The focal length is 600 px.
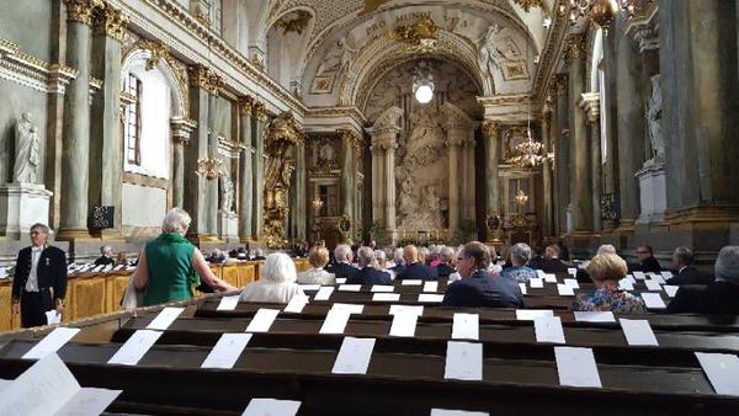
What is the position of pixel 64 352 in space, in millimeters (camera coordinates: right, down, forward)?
(-1362, 646, 2664)

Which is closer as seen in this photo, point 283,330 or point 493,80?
point 283,330

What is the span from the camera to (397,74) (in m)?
26.5

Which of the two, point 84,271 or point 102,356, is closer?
point 102,356

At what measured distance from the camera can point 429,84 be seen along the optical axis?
2553cm

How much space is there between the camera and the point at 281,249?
808 inches

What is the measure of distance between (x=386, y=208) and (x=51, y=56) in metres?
16.7

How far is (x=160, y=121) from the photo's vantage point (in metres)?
14.2

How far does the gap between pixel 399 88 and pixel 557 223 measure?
10530 mm

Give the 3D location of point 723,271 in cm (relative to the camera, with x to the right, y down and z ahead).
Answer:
(223, 40, 376)

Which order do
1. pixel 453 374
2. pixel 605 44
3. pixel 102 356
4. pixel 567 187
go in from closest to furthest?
pixel 453 374, pixel 102 356, pixel 605 44, pixel 567 187

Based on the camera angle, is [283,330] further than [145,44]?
No

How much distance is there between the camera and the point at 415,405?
85.0 inches

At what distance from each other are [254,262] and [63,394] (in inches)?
463

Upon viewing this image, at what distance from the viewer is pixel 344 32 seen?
2341 centimetres

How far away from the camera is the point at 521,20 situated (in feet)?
67.8

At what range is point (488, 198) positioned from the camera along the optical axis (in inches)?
907

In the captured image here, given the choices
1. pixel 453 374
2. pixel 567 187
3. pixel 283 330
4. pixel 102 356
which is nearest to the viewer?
pixel 453 374

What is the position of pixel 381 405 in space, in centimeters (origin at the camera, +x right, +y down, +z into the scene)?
(4, 73, 220)

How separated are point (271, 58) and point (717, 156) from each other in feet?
57.7

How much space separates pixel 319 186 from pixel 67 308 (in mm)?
17175

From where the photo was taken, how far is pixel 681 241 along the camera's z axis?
675 cm

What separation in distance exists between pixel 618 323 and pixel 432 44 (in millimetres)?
22540
